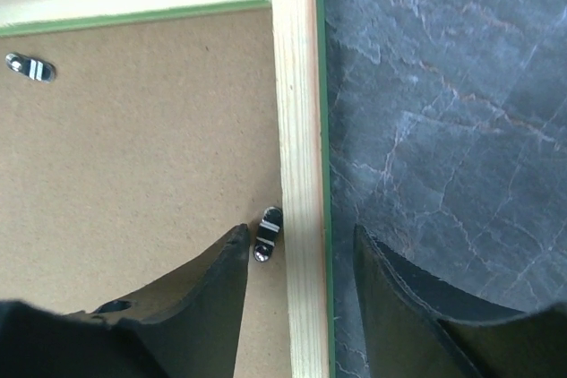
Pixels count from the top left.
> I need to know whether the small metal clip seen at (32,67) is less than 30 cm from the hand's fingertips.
Yes
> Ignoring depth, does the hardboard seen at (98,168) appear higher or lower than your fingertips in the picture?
Higher
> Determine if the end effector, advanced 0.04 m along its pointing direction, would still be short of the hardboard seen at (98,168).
No
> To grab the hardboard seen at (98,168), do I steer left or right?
Left
